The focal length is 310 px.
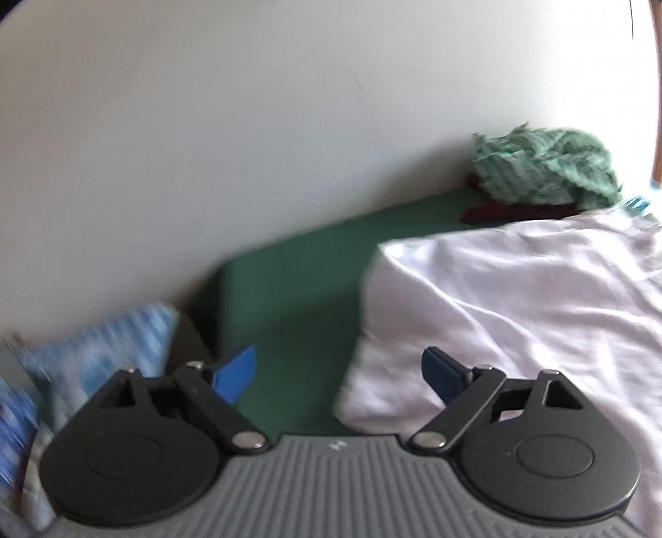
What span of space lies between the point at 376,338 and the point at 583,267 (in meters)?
0.263

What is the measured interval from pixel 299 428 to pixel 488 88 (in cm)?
61.5

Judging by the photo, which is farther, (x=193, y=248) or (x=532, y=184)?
(x=193, y=248)

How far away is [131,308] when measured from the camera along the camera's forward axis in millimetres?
489

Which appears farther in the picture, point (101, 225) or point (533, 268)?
point (101, 225)

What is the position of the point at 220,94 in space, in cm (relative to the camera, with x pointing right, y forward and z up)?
(-16.4, 35.7, 25.9)

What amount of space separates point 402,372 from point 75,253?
0.554 metres

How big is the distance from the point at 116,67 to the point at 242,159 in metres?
0.260

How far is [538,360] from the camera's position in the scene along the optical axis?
21.8cm

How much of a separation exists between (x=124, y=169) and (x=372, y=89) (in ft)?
1.324

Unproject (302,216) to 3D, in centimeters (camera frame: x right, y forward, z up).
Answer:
(-5.5, 49.9, 10.1)

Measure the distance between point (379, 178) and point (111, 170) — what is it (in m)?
0.442

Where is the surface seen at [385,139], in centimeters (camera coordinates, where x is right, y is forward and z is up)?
(8.1, 46.3, 22.6)

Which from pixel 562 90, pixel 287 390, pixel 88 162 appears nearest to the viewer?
pixel 287 390

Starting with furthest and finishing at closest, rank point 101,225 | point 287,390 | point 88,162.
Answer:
point 101,225
point 88,162
point 287,390

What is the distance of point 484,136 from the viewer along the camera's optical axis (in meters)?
0.447

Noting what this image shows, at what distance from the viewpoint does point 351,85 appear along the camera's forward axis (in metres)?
0.401

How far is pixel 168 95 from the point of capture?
0.331m

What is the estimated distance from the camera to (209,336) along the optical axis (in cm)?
57.5

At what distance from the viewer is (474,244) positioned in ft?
1.084

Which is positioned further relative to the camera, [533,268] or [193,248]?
[193,248]

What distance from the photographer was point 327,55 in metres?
0.364

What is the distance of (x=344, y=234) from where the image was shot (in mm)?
479
